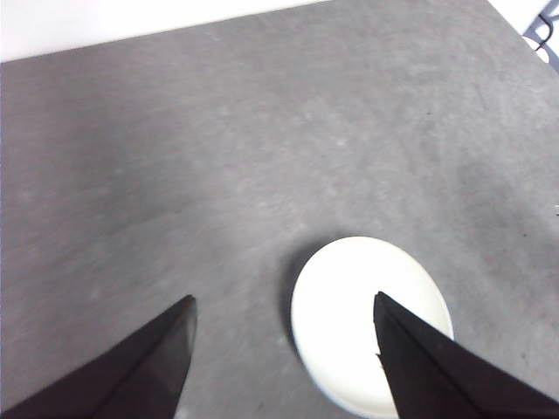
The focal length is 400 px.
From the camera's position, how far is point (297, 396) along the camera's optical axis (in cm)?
42.8

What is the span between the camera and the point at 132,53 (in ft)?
1.895

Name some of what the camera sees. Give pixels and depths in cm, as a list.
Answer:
- table (262, 140): 56.8 cm
- white plate (354, 319): 47.4 cm

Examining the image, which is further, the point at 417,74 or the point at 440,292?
the point at 417,74

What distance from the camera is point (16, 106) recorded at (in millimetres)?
497

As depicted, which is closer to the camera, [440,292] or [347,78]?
[440,292]

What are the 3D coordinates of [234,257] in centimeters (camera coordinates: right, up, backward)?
(-6.3, -5.8, -48.0)

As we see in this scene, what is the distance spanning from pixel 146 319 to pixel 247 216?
17.0cm

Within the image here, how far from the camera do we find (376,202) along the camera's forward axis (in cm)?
56.8

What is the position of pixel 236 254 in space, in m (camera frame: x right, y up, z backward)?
(-0.061, -0.054, -0.483)

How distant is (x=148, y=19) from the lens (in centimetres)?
58.4

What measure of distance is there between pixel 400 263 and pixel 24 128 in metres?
0.496

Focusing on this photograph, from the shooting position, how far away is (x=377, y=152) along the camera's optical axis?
24.04 inches

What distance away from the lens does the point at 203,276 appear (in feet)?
1.513

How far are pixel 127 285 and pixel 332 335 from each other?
236 mm

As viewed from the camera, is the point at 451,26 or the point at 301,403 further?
the point at 451,26

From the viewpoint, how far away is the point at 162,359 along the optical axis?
3.75 inches

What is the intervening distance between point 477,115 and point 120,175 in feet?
1.953
